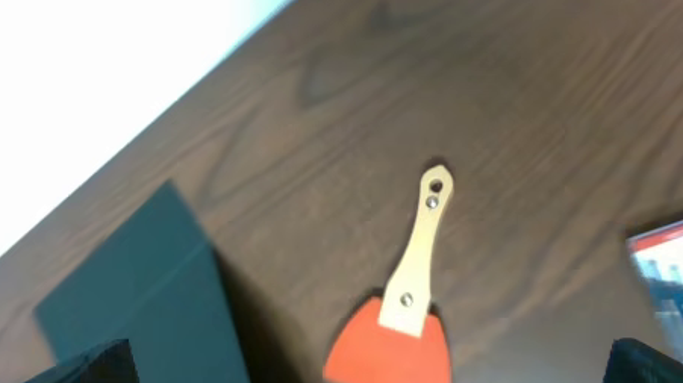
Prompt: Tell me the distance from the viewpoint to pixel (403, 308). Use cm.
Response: From where the picture was taken, pixel (403, 308) is about 37.5 centimeters away.

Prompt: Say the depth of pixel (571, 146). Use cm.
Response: The distance from the camera to pixel (571, 146) comes out to 35.7 centimeters.

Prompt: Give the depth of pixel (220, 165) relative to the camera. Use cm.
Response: Pixel (220, 165) lies at roughly 46.1 centimeters from the camera.

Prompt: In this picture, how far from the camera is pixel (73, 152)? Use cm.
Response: Pixel (73, 152) sits 46.2 centimeters from the camera.

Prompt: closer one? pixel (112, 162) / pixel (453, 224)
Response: Checking pixel (112, 162) against pixel (453, 224), the one with less depth is pixel (453, 224).

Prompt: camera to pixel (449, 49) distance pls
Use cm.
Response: Looking through the camera, pixel (449, 49) is about 40.4 centimeters away.

